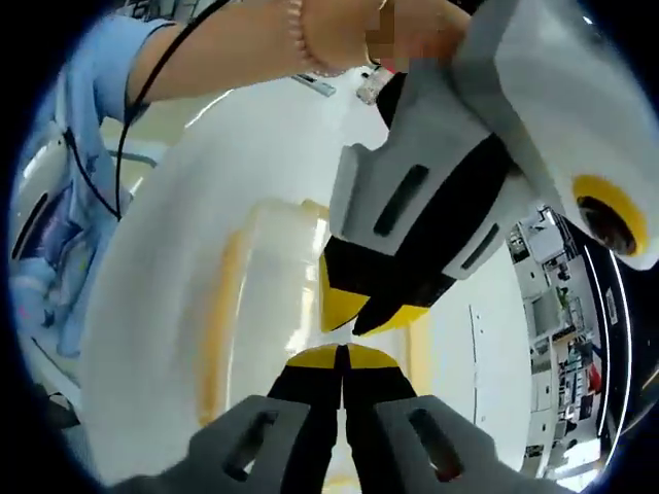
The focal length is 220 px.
is there a yellow latch here
Return JSON.
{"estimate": true}
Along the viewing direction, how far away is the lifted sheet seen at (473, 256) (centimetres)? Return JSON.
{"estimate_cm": null}
